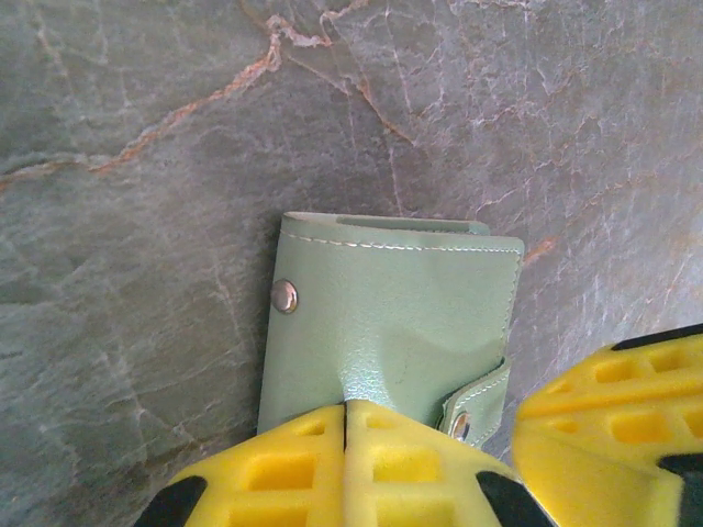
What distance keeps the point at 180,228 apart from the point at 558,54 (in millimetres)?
137

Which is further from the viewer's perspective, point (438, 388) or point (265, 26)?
point (438, 388)

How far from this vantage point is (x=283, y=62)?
8.3 centimetres

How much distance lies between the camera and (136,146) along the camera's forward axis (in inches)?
2.75

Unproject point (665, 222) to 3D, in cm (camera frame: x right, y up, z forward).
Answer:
(19.6, 2.6, 26.3)

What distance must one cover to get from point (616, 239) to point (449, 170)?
0.146 meters

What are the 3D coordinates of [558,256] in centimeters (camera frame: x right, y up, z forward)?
(8.8, 0.3, 17.8)

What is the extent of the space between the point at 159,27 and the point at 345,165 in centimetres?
4.4

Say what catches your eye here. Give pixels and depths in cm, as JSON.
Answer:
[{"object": "desk", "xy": [133, 220], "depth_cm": 7.2}, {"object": "holder", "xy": [395, 318], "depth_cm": 9.4}, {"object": "metal stud", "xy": [283, 294], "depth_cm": 8.3}]

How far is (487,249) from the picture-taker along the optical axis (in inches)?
4.35

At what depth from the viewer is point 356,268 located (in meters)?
0.084

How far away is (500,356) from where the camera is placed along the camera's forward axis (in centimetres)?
12.8

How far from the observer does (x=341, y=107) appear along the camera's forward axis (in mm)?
93

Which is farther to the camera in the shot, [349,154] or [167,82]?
[349,154]

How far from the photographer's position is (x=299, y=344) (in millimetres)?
85

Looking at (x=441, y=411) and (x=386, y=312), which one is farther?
(x=441, y=411)

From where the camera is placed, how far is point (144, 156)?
71 mm
